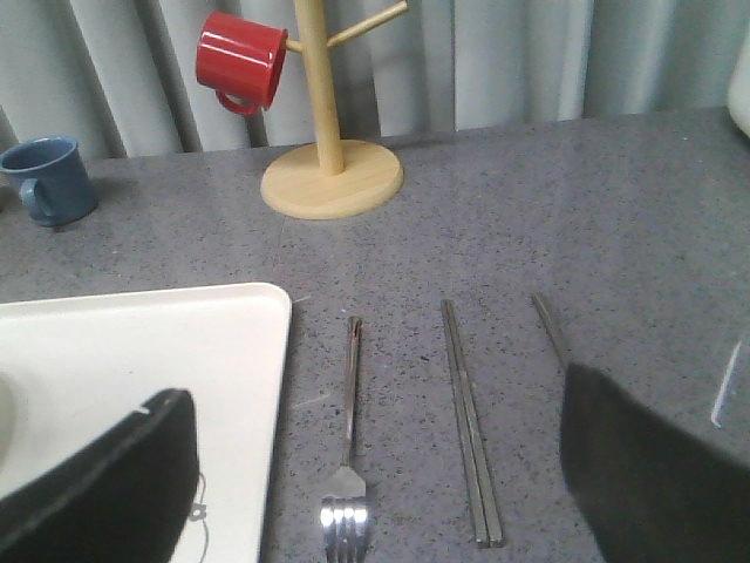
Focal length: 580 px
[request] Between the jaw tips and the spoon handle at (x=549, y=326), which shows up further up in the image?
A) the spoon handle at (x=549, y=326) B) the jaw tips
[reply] A) the spoon handle at (x=549, y=326)
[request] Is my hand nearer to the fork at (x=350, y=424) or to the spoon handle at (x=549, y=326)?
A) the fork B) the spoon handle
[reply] A) the fork
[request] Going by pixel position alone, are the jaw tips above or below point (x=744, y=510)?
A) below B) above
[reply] B) above
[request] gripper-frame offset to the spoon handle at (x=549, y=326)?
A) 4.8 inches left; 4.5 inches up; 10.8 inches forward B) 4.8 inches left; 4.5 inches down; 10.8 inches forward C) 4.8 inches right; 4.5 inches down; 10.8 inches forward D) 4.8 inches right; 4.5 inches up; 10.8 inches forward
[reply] C) 4.8 inches right; 4.5 inches down; 10.8 inches forward
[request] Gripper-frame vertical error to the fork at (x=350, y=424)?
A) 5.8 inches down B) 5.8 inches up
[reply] A) 5.8 inches down
